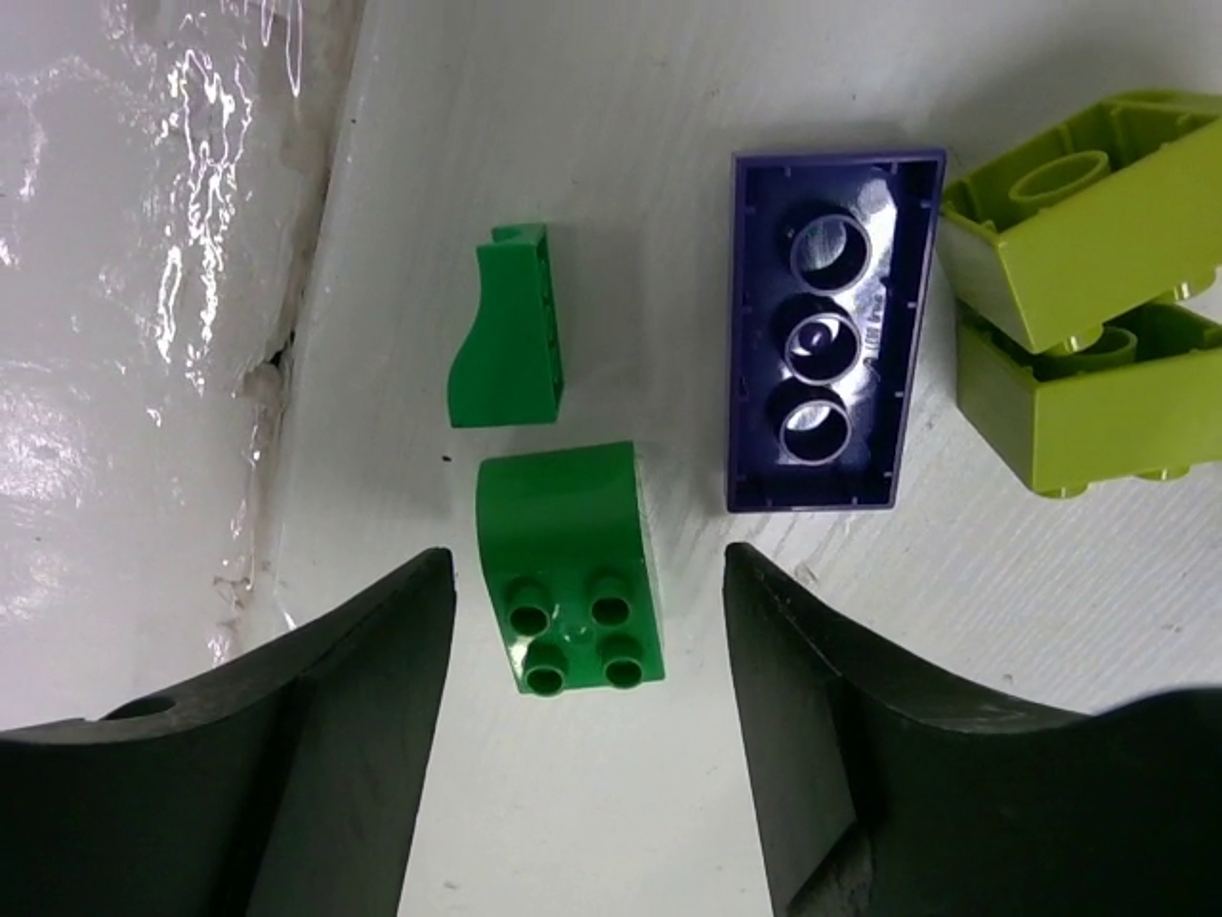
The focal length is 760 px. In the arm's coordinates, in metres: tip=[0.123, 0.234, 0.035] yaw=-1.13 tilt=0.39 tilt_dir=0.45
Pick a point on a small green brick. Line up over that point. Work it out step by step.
Small green brick: at (1093, 224)
Spot straight below the gripper: (588, 561)
Gap right in the picture ≈ 0.070 m
Gap up in the picture ≈ 0.068 m
Picture right, in the arm's axes = (cos(yaw), sin(yaw)) = (cos(-1.13), sin(-1.13)) = (0.427, -0.904)
Picture up, in the arm's axes = (-sin(yaw), cos(yaw)) = (0.904, 0.427)
Move = gap right × picture right + gap up × picture up = 0.070 × (0.427, -0.904) + 0.068 × (0.904, 0.427) = (0.091, -0.034) m
Goal = tip + move = (0.123, 0.234) + (0.091, -0.034) = (0.214, 0.200) m
Distance to move = √(0.091² + (-0.034)²) = 0.097 m
Lined up already (within 0.02 m)? 0.097 ≥ 0.02, so no
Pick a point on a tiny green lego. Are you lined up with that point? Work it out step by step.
Tiny green lego: at (558, 514)
Spot straight below the gripper: (588, 561)
Gap right in the picture ≈ -0.005 m
Gap up in the picture ≈ 0.011 m
Picture right, in the arm's axes = (cos(yaw), sin(yaw)) = (cos(-1.13), sin(-1.13)) = (0.427, -0.904)
Picture up, in the arm's axes = (-sin(yaw), cos(yaw)) = (0.904, 0.427)
Move = gap right × picture right + gap up × picture up = -0.005 × (0.427, -0.904) + 0.011 × (0.904, 0.427) = (0.008, 0.009) m
Goal = tip + move = (0.123, 0.234) + (0.008, 0.009) = (0.131, 0.243) m
Distance to move = √(0.008² + 0.009²) = 0.012 m
Lined up (within 0.02 m)? 0.012 < 0.02, so yes
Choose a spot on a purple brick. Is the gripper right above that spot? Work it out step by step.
Purple brick: at (833, 230)
Spot straight below the gripper: (588, 561)
Gap right in the picture ≈ 0.042 m
Gap up in the picture ≈ 0.062 m
Picture right, in the arm's axes = (cos(yaw), sin(yaw)) = (cos(-1.13), sin(-1.13)) = (0.427, -0.904)
Picture up, in the arm's axes = (-sin(yaw), cos(yaw)) = (0.904, 0.427)
Move = gap right × picture right + gap up × picture up = 0.042 × (0.427, -0.904) + 0.062 × (0.904, 0.427) = (0.074, -0.011) m
Goal = tip + move = (0.123, 0.234) + (0.074, -0.011) = (0.197, 0.223) m
Distance to move = √(0.074² + (-0.011)²) = 0.075 m
Lined up (within 0.02 m)? 0.075 ≥ 0.02, so no
